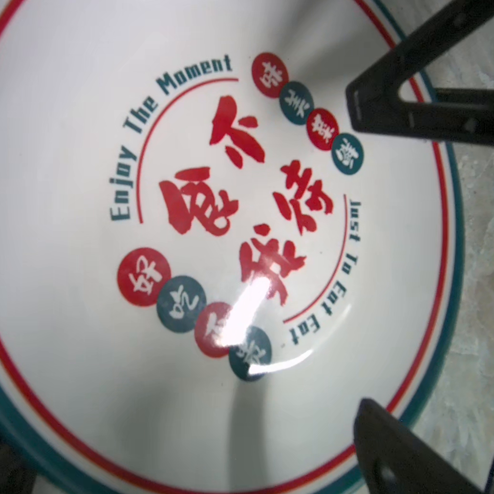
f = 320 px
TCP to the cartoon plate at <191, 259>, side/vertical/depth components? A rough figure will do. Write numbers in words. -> Left: zero centimetres, then up: three centimetres, then forward: four centimetres.
